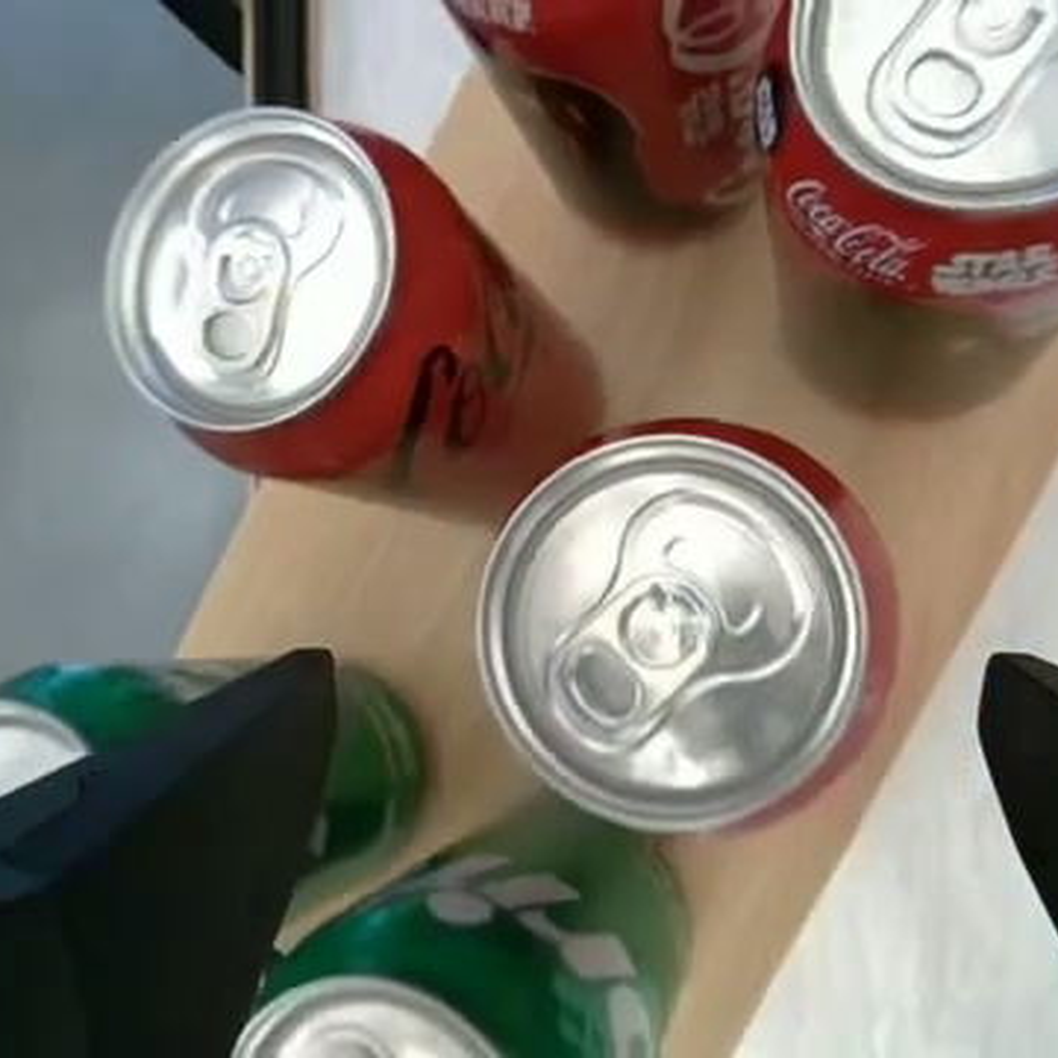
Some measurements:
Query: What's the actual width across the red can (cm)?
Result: 5.4 cm
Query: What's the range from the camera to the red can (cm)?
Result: 13.0 cm
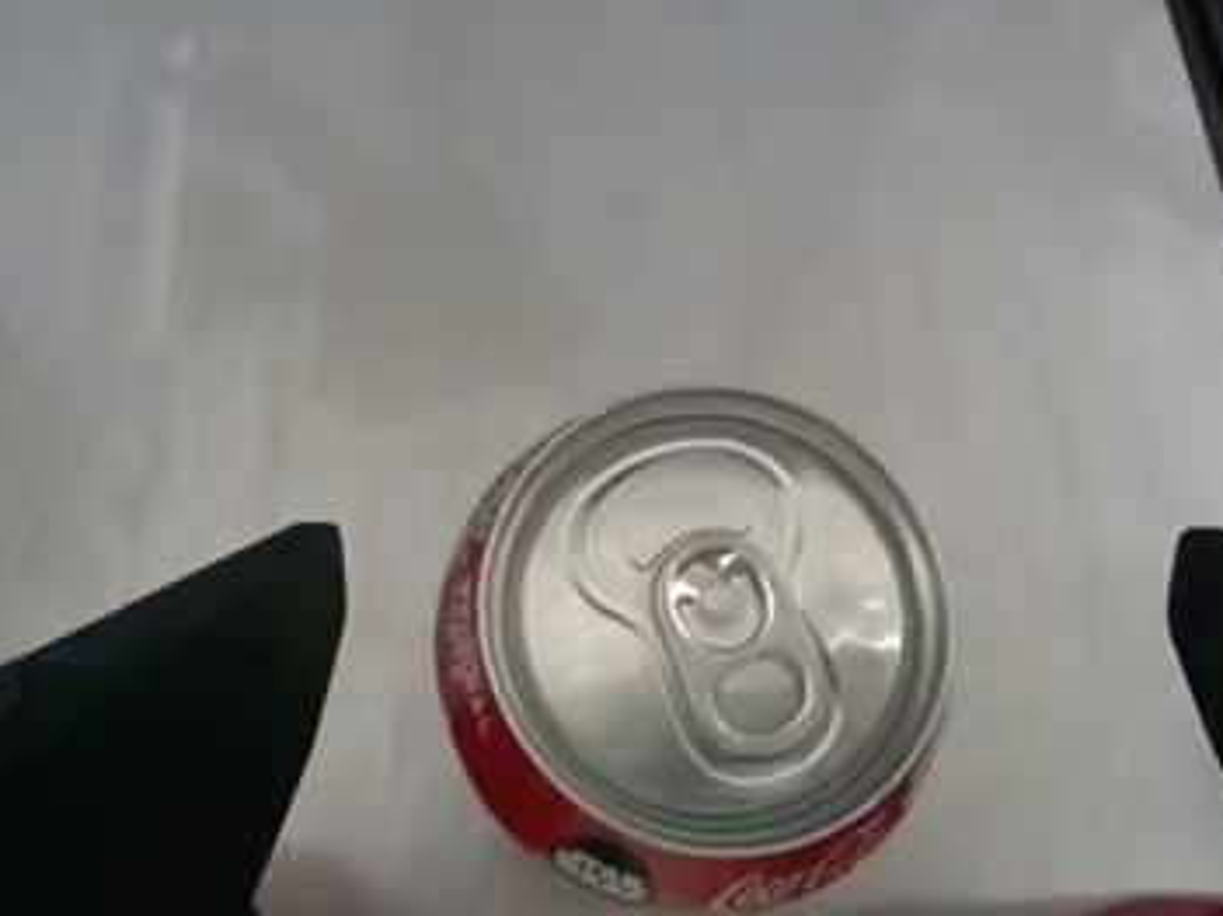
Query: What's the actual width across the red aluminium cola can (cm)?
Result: 6.0 cm
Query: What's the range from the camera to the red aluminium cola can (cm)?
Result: 13.0 cm
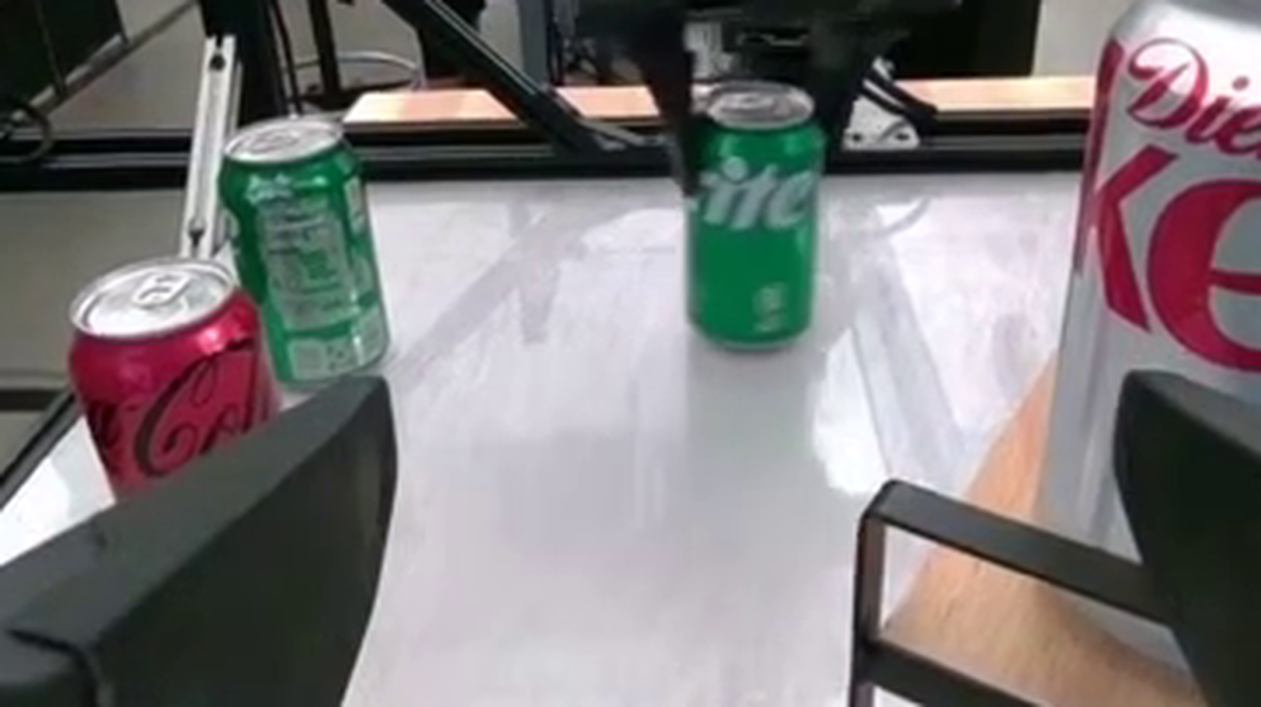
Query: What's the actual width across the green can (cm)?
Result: 6.5 cm
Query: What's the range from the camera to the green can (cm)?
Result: 56.5 cm
